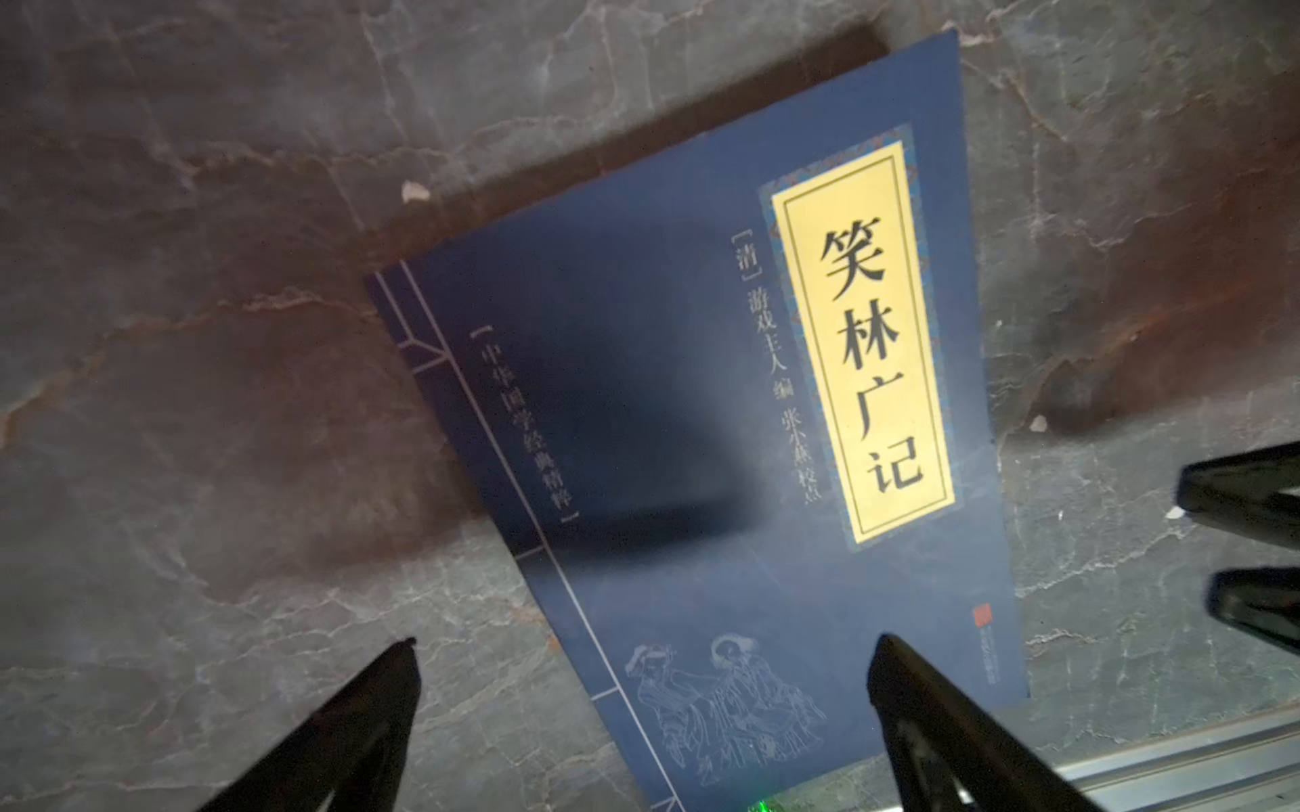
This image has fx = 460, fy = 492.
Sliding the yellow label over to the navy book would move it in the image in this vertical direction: down.
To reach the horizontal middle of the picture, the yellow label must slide left.
